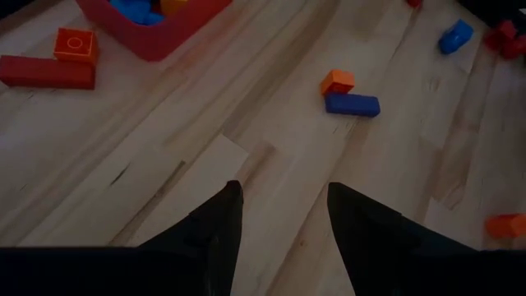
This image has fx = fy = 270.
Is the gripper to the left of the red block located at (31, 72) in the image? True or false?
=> False.
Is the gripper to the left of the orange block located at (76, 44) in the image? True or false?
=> False.
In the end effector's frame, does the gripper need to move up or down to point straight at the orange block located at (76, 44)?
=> Up.
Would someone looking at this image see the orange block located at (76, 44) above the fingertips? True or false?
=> True.
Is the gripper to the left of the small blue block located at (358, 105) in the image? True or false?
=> True.
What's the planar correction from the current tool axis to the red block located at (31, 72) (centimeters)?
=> 23.5 centimeters to the left / 3.9 centimeters up.
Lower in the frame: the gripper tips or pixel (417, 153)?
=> The gripper tips.
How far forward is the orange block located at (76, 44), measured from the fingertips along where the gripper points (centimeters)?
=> 19.3 centimeters.
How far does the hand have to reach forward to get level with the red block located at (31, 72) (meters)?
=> 0.166 meters.
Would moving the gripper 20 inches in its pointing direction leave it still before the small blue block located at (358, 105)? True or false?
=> False.
